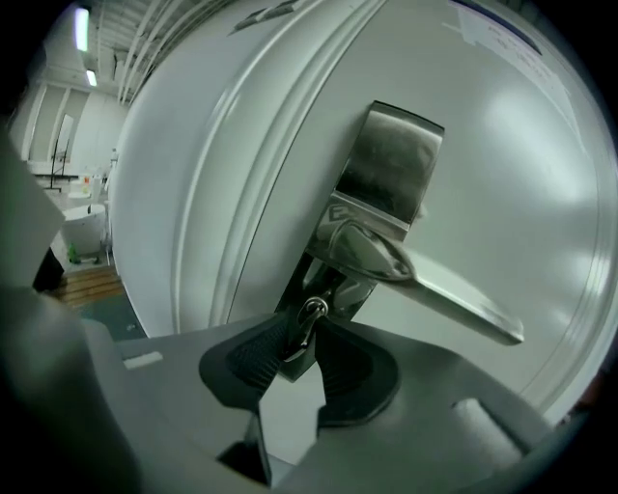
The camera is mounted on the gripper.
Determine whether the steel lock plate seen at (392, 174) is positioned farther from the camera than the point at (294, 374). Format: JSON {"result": false}
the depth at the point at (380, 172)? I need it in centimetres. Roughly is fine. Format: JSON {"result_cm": 10}
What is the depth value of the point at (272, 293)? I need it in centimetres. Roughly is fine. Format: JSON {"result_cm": 16}
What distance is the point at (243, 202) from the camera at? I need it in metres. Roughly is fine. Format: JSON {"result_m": 0.15}
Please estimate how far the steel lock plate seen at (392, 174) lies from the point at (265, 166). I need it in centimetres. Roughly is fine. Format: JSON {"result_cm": 12}
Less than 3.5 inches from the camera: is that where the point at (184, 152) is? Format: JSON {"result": false}
